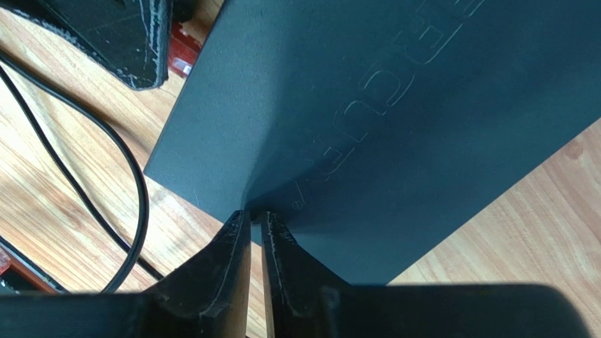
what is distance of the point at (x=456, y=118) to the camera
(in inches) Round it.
5 inches
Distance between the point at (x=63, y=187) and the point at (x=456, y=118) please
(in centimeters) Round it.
18 centimeters
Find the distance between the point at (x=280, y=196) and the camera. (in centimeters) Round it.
15 centimeters
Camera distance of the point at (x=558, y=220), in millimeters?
159 millimeters
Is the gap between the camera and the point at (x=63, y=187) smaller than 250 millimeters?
yes
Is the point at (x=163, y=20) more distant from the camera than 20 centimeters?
no
